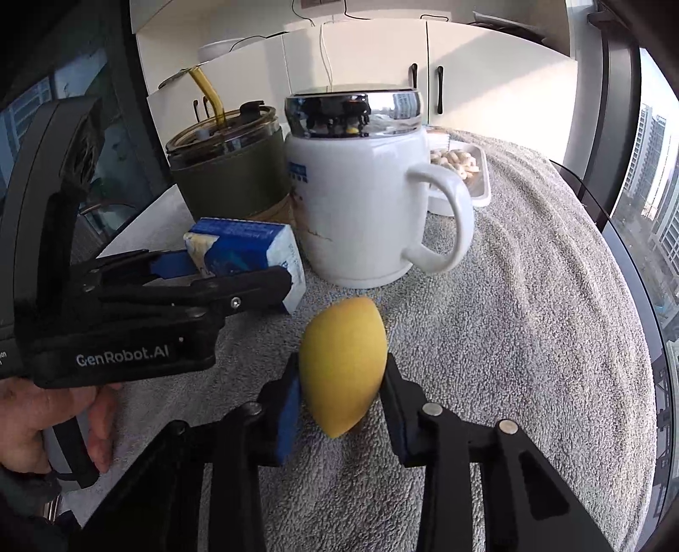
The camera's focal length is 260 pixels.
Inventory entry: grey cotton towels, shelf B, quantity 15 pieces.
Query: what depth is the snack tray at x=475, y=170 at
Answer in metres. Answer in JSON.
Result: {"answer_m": 0.224}
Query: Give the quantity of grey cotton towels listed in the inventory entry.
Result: 15 pieces
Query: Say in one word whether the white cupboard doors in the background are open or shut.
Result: Shut
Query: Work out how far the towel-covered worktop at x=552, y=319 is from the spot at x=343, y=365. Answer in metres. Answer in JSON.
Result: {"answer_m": 0.156}
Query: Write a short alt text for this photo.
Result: Two grippers at work on a towel-covered surface
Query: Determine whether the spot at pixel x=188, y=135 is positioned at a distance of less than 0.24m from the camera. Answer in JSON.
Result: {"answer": true}
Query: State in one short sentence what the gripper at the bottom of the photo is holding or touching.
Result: It is holding a yellow, rounded object with a pointed end.
